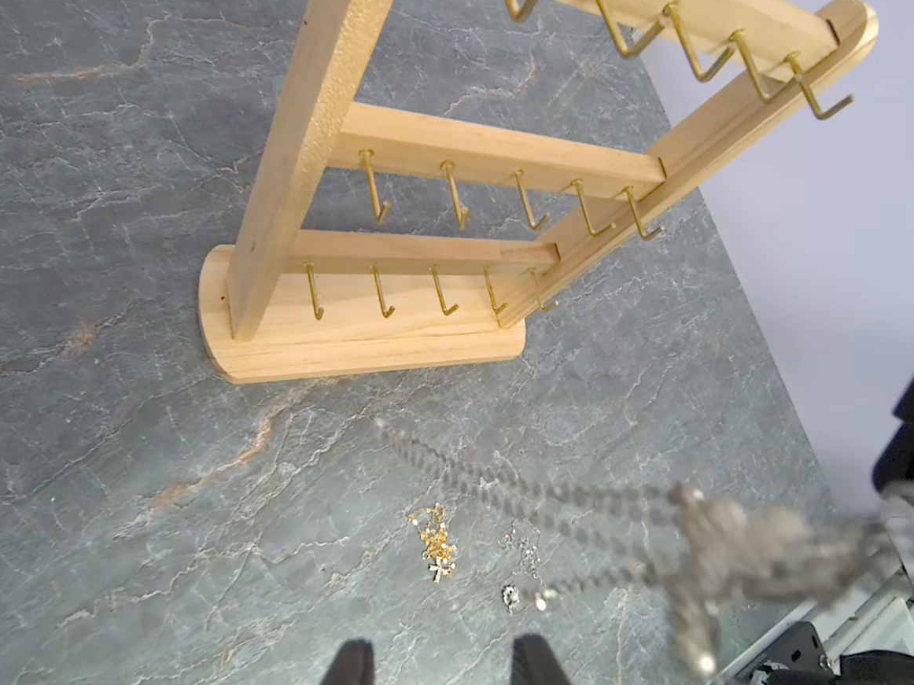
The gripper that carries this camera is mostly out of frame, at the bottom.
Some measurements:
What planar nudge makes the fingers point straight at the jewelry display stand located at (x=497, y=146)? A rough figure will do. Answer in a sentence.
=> Aligning the claw with the jewelry display stand in the gripper frame takes 0.03 m to the right and 0.06 m up.
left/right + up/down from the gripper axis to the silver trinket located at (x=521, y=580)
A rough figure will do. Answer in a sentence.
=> The sideways and vertical offset from the gripper's axis to the silver trinket located at (x=521, y=580) is 0.06 m to the right and 0.22 m down.
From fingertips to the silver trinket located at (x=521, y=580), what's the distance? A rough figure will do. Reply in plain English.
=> Distance from the fingertips to the silver trinket located at (x=521, y=580): 0.31 m.
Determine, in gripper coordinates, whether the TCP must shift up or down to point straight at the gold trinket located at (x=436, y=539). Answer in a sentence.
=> In the end effector's frame, pointing straight at the gold trinket located at (x=436, y=539) requires the gripper to move down.
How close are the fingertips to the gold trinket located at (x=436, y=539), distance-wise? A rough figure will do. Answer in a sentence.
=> From the fingertips, the distance to the gold trinket located at (x=436, y=539) comes to 0.28 m.
